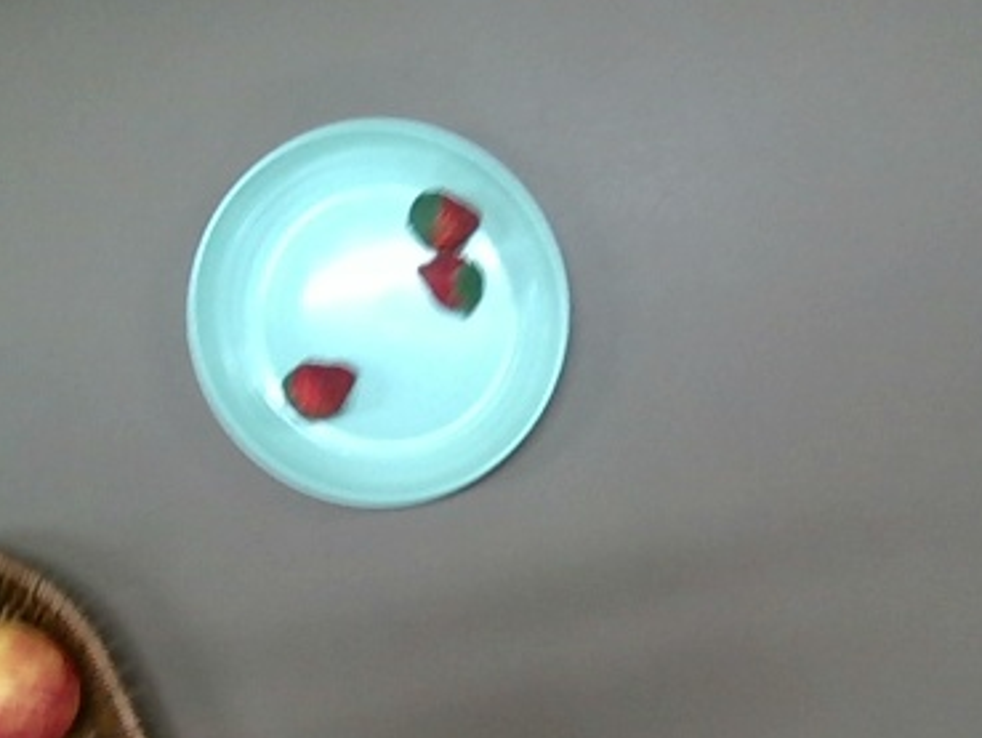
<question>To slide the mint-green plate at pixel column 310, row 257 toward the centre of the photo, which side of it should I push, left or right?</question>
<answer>Left</answer>
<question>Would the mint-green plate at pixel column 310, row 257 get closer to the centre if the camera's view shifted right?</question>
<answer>No</answer>
